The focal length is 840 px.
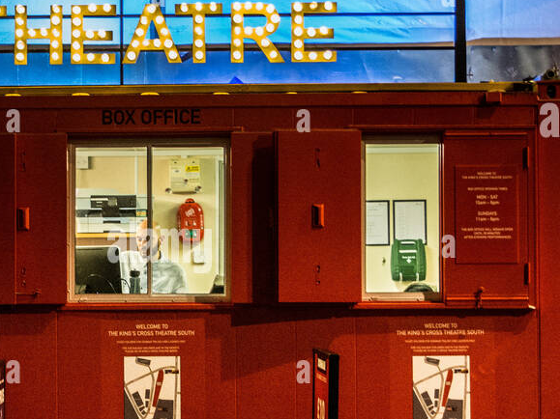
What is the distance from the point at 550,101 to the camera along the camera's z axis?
273 inches

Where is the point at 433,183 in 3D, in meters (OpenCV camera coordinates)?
(1.28, -0.20, 7.47)

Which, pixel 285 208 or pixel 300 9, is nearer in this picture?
pixel 285 208

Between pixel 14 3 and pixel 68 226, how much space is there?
461cm

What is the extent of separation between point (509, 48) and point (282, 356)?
5768 millimetres

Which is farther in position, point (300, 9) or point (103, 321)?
point (300, 9)

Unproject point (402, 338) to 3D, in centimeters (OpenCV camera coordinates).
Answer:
(94, 101, 664)

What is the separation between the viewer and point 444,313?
6.70 m

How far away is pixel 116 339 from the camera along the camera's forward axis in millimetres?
6334

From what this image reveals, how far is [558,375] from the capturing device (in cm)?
674

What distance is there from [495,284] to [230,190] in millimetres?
2158

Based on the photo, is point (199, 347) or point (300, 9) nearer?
point (199, 347)

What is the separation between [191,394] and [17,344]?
1.40m

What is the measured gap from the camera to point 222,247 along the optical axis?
6.67 metres

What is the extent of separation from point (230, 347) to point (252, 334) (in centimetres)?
20

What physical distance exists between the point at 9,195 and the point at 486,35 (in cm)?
668

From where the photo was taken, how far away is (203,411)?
6363mm

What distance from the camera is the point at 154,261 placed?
6721 millimetres

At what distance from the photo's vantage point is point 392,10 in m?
10.6

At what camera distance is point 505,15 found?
10834mm

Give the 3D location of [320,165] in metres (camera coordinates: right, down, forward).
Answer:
(0.29, -0.32, 6.48)
